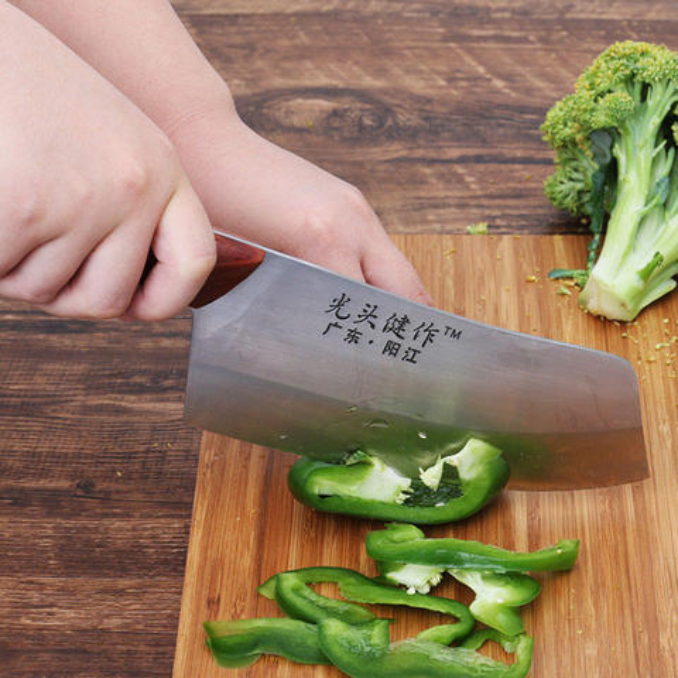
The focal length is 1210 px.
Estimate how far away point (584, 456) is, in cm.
47.4
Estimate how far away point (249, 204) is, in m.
0.515
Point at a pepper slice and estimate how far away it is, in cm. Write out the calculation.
Position in the image: (401, 492)
Edges: (291, 489), (506, 480)
Span in the image = √((506 - 291)² + (489 - 480)²) = 215 px
True span ≈ 8.5 cm
Depth = focal length × true span / span in the image = 1210 × 8.5 / 215 = 47.8 cm
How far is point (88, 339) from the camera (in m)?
0.564
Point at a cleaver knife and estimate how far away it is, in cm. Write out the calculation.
Position in the image: (397, 377)
Edges: (194, 331), (643, 437)
Span in the image = √((643 - 194)² + (437 - 331)²) = 461 px
True span ≈ 17.7 cm
Depth = focal length × true span / span in the image = 1210 × 17.7 / 461 = 46.5 cm
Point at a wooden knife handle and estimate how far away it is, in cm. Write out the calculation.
Position in the image: (223, 269)
Edges: (141, 281), (264, 254)
Span in the image = √((264 - 141)² + (281 - 254)²) = 126 px
True span ≈ 4.5 cm
Depth = focal length × true span / span in the image = 1210 × 4.5 / 126 = 43.2 cm
